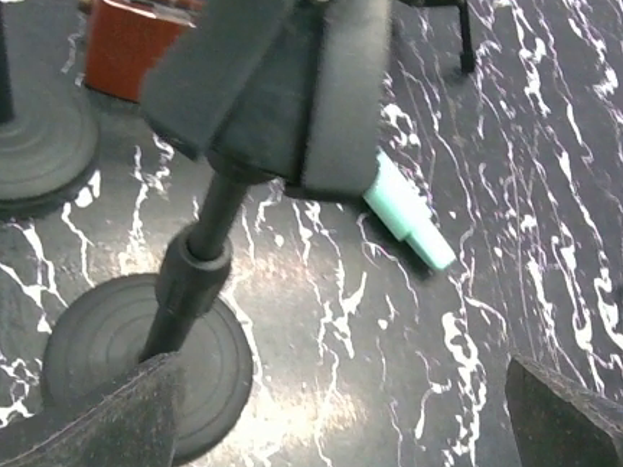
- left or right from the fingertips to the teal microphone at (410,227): right
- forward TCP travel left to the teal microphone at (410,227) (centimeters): 21.7
